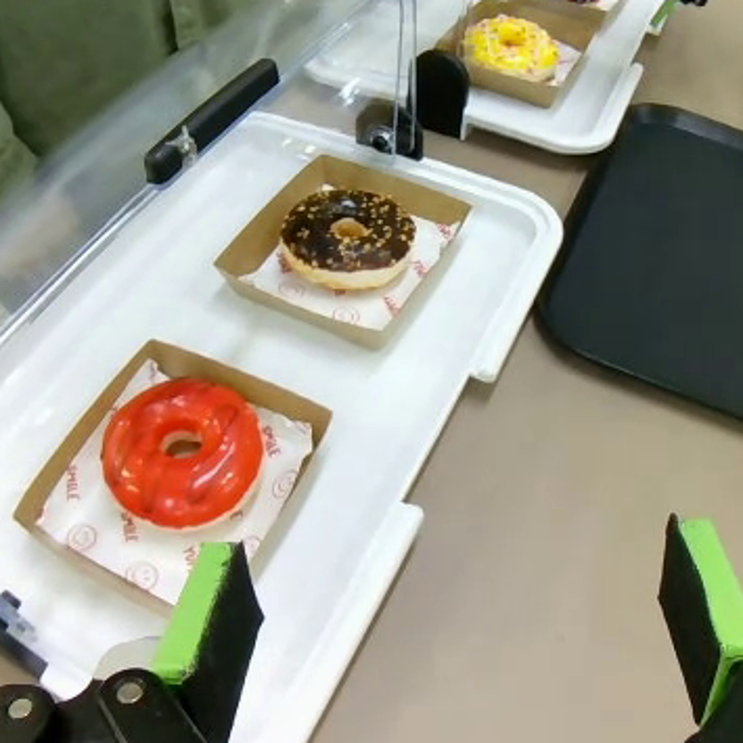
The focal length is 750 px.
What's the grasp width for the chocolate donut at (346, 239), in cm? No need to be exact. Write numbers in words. Nine centimetres
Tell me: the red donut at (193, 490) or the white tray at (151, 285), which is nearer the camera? The red donut
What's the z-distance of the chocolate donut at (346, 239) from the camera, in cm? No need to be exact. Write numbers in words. Fifty-two centimetres
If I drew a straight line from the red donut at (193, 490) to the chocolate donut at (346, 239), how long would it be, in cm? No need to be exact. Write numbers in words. Twenty-one centimetres
